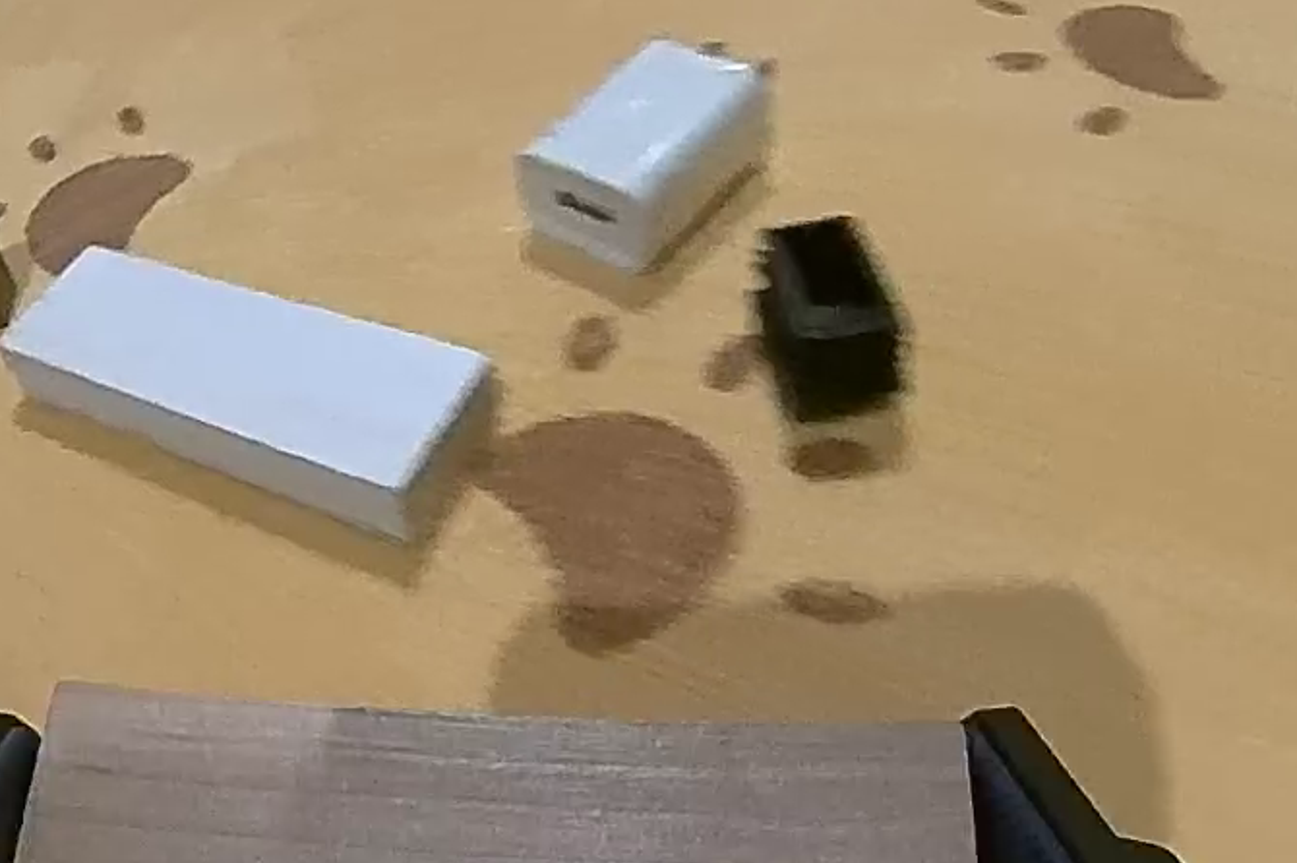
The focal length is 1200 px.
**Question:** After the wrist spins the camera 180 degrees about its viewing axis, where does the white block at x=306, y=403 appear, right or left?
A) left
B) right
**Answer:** B) right

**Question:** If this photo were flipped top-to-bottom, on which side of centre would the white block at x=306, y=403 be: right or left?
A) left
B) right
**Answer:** A) left

